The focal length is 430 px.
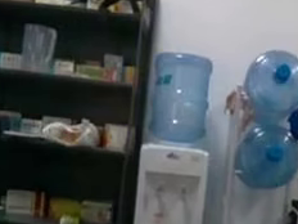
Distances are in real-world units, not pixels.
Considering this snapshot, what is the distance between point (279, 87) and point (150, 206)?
0.732m

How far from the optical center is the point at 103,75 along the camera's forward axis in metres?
2.054

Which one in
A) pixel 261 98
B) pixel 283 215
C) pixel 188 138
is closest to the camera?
pixel 261 98

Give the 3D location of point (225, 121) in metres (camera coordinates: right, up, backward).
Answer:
(0.390, -0.050, -2.128)

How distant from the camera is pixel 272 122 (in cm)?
181.7

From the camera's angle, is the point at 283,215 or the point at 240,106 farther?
the point at 283,215

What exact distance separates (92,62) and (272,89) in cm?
92.0

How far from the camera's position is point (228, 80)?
2.136 m

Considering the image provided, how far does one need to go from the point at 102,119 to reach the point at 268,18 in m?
0.974

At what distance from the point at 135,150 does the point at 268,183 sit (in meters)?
0.692

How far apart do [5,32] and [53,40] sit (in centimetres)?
41.0

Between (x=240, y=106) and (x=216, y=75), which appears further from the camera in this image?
(x=216, y=75)

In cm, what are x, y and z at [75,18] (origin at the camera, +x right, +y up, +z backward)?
(-34.1, 43.7, -209.5)

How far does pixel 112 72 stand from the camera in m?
2.047

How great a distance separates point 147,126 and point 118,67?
320mm

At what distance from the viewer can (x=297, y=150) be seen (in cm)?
167.7

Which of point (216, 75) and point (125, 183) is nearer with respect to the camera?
point (125, 183)

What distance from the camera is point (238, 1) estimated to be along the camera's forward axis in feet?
7.001

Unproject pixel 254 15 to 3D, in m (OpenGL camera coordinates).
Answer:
(0.536, 0.480, -2.123)

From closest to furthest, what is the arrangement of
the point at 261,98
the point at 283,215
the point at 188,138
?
the point at 261,98 < the point at 188,138 < the point at 283,215

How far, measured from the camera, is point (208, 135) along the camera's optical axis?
213.4 cm

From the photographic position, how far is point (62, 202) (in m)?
2.107

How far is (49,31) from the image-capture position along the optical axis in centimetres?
197.8
